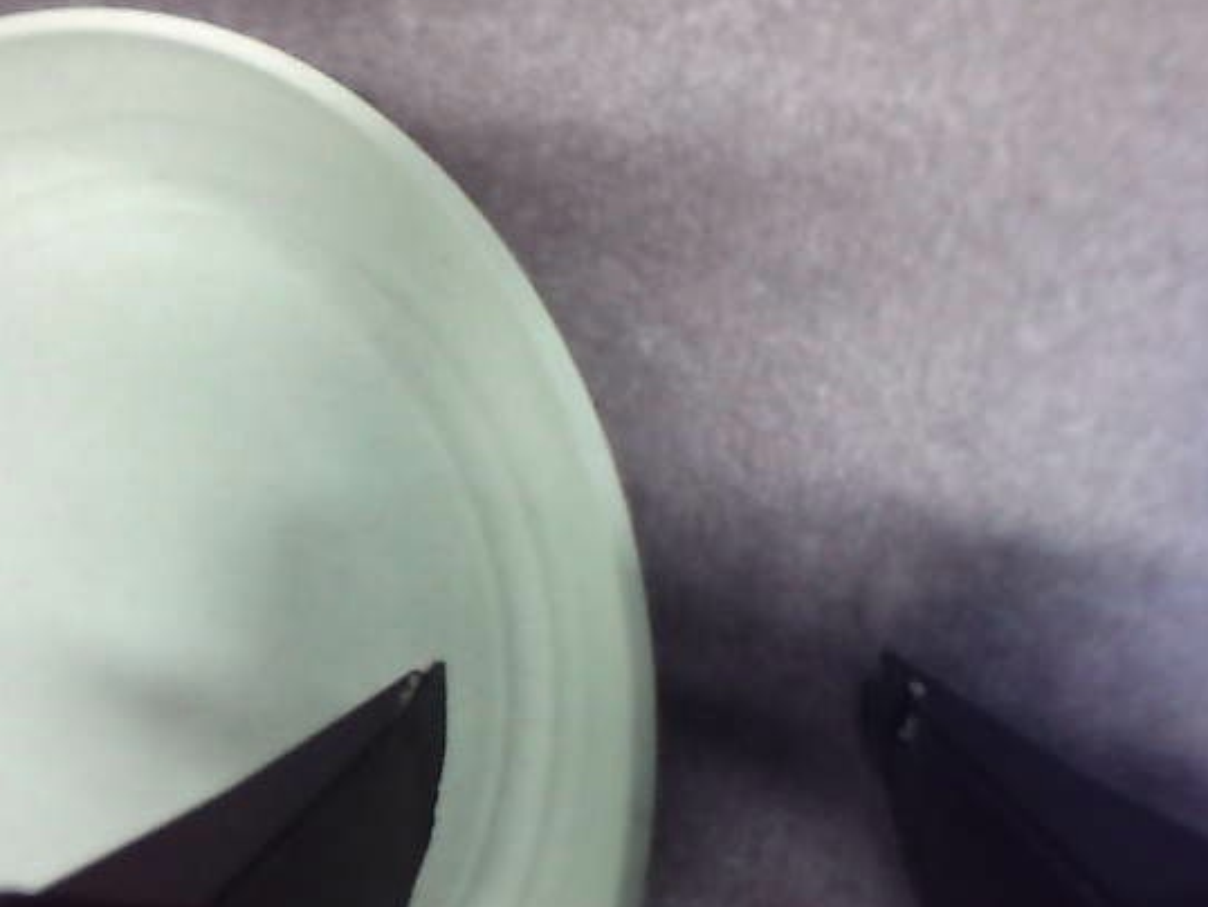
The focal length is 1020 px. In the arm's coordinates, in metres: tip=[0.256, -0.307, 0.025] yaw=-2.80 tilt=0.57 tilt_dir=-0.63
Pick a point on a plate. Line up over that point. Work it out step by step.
Plate: at (196, 443)
Going straight down, the gripper lands at: (691, 684)
Error right in the image ~ -0.082 m
Error up in the image ~ 0.039 m
Image right, in the arm's axes = (cos(yaw), sin(yaw)) = (cos(-2.80), sin(-2.80)) = (-0.942, -0.335)
Image up, in the arm's axes = (-sin(yaw), cos(yaw)) = (0.335, -0.942)
Move = error right * image right + error up * image up = -0.082 * (-0.942, -0.335) + 0.039 * (0.335, -0.942) = (0.090, -0.009) m
New position = tip + move = (0.256, -0.307) + (0.090, -0.009) = (0.346, -0.316) m
Length of the move = sqrt(0.090**2 + (-0.009)**2) = 0.090 m
Lined up already (within 0.02 m)? 0.090 >= 0.02, so no
